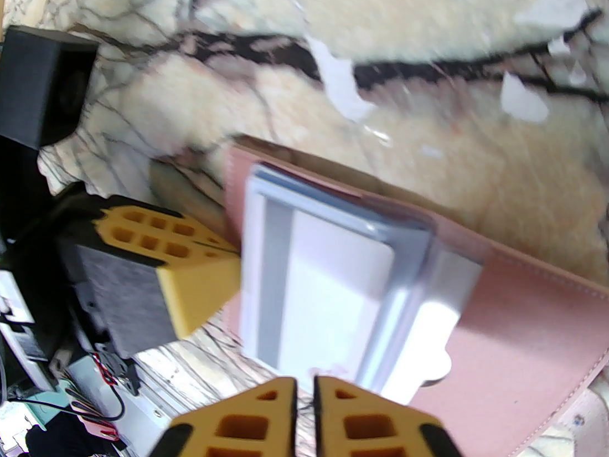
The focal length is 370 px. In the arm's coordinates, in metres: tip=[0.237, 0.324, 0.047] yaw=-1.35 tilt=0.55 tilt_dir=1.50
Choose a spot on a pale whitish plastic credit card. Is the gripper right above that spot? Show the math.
Pale whitish plastic credit card: at (332, 294)
Where the gripper would land: (367, 297)
Gap right in the image: about -0.013 m
Gap up in the image: about -0.003 m
Image right, in the arm's axes = (cos(yaw), sin(yaw)) = (cos(-1.35), sin(-1.35)) = (0.219, -0.976)
Image up, in the arm's axes = (-sin(yaw), cos(yaw)) = (0.976, 0.219)
Move = gap right * image right + gap up * image up = -0.013 * (0.219, -0.976) + (-0.003) * (0.976, 0.219) = (-0.006, 0.012) m
New position = tip + move = (0.237, 0.324) + (-0.006, 0.012) = (0.231, 0.336) m
Length of the move = sqrt((-0.006)^2 + 0.012^2) = 0.013 m
Lined up (within 0.02 m)? 0.013 < 0.02, so yes
